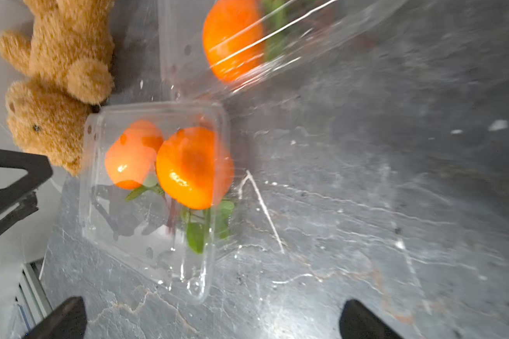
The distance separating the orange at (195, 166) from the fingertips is 10.7 centimeters.
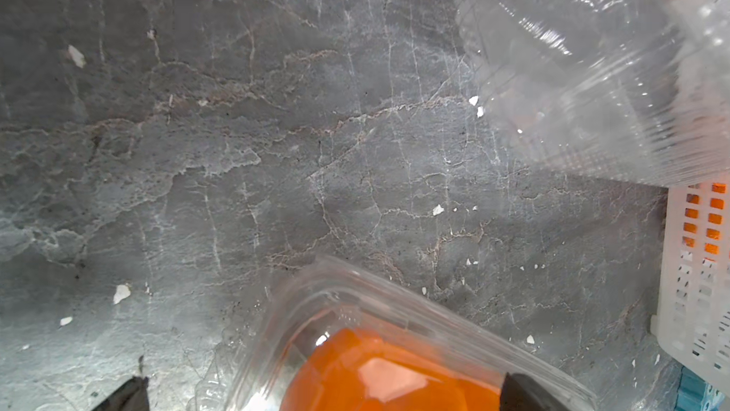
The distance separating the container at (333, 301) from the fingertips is 6.1 centimeters.
